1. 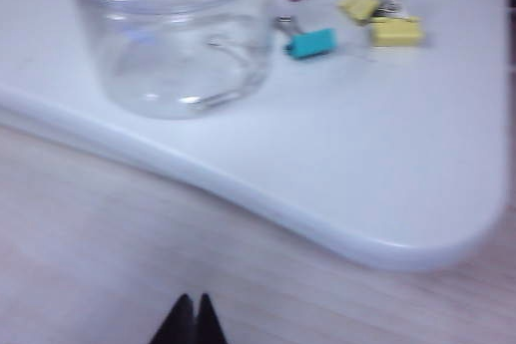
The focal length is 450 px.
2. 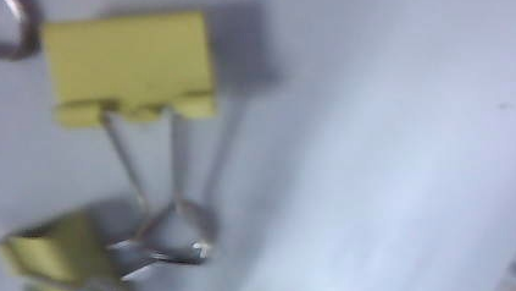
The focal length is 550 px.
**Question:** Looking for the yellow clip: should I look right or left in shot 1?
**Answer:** right

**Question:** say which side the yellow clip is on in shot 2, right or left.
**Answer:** left

